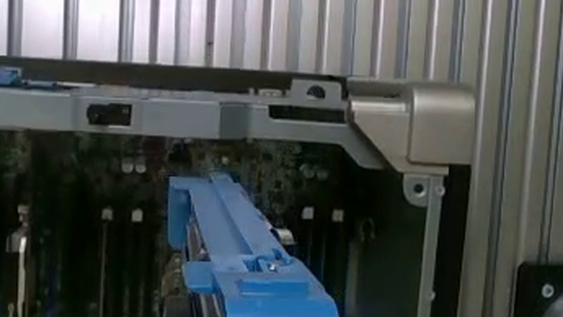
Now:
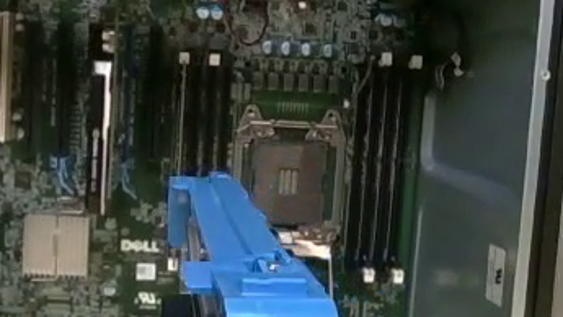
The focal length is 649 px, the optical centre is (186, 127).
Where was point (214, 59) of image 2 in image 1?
[137, 215]
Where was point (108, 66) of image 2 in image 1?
[22, 242]
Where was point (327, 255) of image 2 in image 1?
out of view
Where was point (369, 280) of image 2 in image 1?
out of view
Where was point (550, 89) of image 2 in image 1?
[436, 307]
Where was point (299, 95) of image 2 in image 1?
hidden
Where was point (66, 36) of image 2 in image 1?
out of view
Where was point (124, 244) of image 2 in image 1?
out of view
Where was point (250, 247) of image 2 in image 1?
on the gripper
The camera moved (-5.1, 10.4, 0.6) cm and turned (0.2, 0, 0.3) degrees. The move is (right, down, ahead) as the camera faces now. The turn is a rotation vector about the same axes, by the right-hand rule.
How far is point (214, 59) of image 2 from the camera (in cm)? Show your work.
In image 1: (137, 215)
Lens distortion: small
With the camera's turn undone = (137, 215) rotated by (-0.2, 0, -0.3) degrees = (137, 218)
Disparity in y = 218 − 59 = 159 px
Pixels from centre = 218 − 127 = 91 px
Depth = (focal length × move down − pixels from centre × move ahead) / disparity = (649 × 10.4 − 91 × 0.6) / 159 = (6749.6 − 54.6) / 159 = 6695 / 159 = 42.1 cm
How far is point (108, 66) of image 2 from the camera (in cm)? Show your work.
In image 1: (22, 242)
Lens distortion: small
With the camera's turn undone = (22, 242) rotated by (-0.2, 0, -0.3) degrees = (23, 245)
Disparity in y = 245 − 66 = 179 px
Pixels from centre = 245 − 127 = 118 px
Depth = (focal length × move down − pixels from centre × move ahead) / disparity = (649 × 10.4 − 118 × 0.6) / 179 = (6749.6 − 70.8) / 179 = 6678.8 / 179 = 37.3 cm
